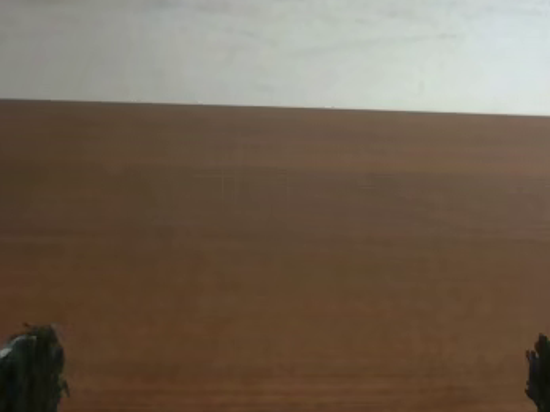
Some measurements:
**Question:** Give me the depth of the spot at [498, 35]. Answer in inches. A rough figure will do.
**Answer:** ~22 in

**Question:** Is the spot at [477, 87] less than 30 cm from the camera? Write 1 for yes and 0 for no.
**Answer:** 0

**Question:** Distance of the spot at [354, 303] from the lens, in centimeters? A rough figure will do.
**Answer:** ~35 cm

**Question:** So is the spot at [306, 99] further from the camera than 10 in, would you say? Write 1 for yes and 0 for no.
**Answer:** 1

